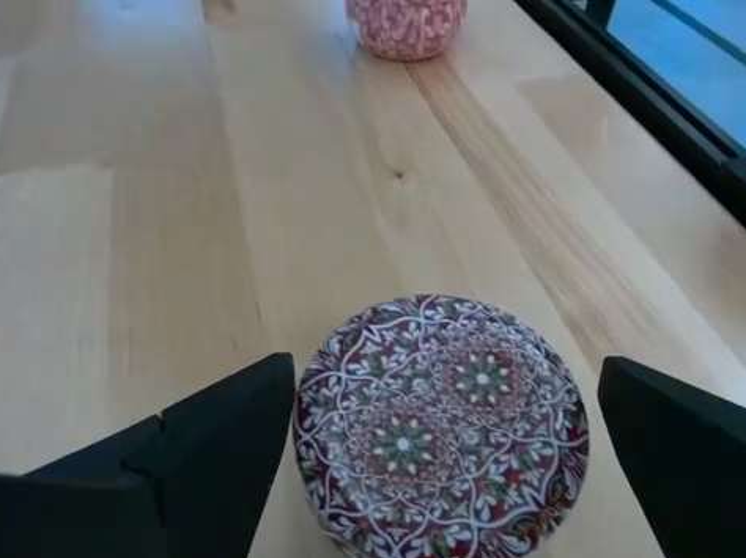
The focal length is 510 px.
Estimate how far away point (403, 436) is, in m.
0.103
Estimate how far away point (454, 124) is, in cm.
24.0
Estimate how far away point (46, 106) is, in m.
0.240
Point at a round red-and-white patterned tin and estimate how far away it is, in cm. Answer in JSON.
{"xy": [441, 426], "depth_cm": 10.5}
